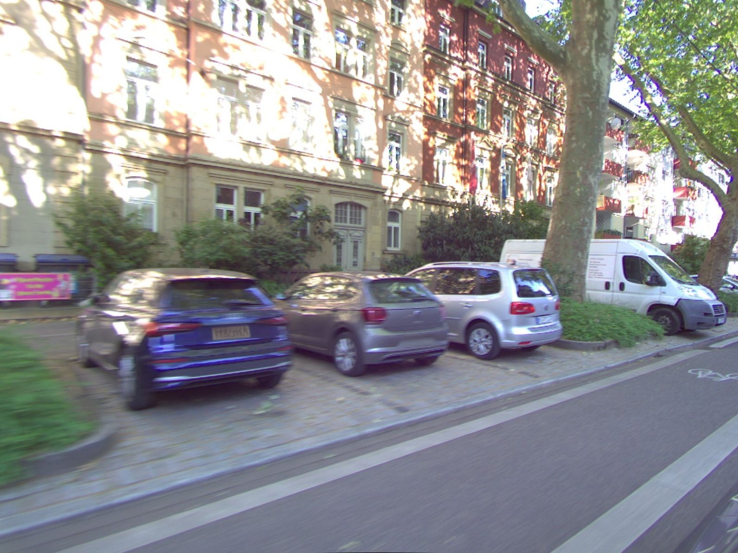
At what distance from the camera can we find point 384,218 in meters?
21.6

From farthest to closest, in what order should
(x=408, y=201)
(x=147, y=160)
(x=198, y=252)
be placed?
1. (x=408, y=201)
2. (x=147, y=160)
3. (x=198, y=252)

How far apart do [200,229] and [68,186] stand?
4411mm

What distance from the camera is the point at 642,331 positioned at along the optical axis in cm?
953

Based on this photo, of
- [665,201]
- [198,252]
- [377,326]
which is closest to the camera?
[377,326]

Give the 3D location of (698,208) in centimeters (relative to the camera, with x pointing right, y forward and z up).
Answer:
(3657, 4997, 729)

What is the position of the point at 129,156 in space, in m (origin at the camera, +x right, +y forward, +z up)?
(-7.64, 14.77, 3.69)

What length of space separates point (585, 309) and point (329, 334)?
6171 millimetres

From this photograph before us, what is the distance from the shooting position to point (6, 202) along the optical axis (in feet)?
42.5

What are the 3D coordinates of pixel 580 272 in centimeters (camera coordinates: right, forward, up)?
(502, 1079, 9)

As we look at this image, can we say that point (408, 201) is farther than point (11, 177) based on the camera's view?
Yes

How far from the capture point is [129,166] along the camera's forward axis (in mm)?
14756

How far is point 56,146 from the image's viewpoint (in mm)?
13597

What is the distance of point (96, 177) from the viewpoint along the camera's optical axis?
1423 centimetres

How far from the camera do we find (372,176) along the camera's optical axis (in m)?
20.2

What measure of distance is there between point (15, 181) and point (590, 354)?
15326 mm

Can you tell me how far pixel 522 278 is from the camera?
7.65m

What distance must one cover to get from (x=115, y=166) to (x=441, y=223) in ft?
44.6

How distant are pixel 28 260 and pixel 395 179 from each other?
14.6 metres

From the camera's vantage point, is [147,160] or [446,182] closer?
[147,160]

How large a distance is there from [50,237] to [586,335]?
14.6 m

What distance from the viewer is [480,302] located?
7.89 m

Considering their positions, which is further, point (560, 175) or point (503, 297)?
point (560, 175)
